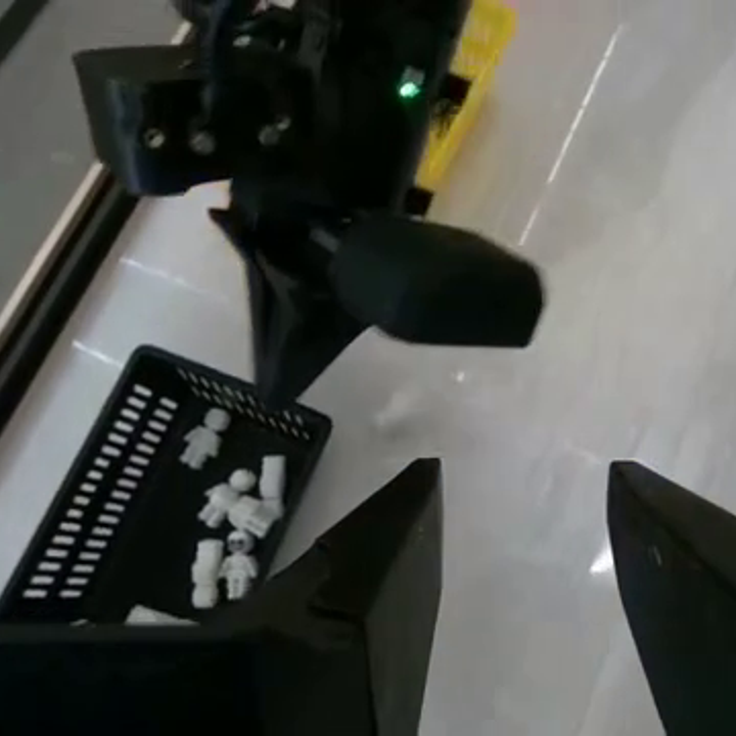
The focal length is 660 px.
Would the black basket @ [105, 563] get closer to the centre if the camera's view shifted left? -> Yes.
Which way should the camera turn, right or left, for the black basket @ [105, 563] to leave the frame before whatever is at the centre of the current view does? -> Right.
Drag the yellow basket @ [483, 50] horizontally toward the nearest side edge of the frame. Which of its sides is at the back, right or left? -> Left.
Scanning the photo from its left edge to its right, does the centre come after or before the yellow basket @ [483, 50]? -> Before.
